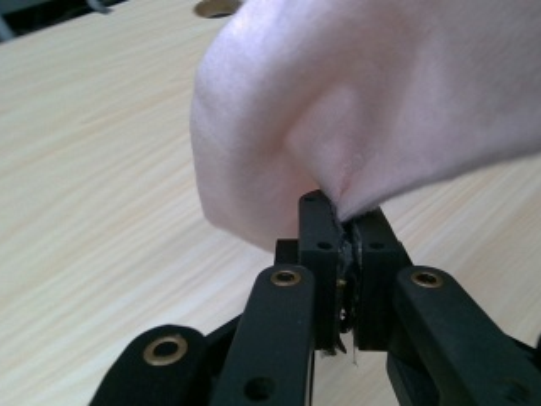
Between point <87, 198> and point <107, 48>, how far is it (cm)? 17.9
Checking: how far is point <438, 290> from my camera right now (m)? 0.066
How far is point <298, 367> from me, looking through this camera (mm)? 52
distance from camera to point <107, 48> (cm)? 33.8
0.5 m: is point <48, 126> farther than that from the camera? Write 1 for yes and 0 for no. 0
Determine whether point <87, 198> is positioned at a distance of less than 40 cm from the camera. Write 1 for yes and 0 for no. 1
